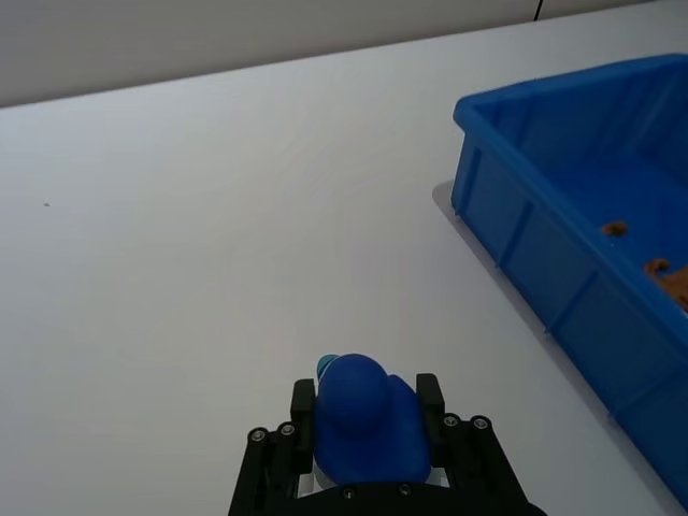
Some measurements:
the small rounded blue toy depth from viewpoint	5.8 inches
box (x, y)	x=538, y=235
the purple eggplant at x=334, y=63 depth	not in this picture
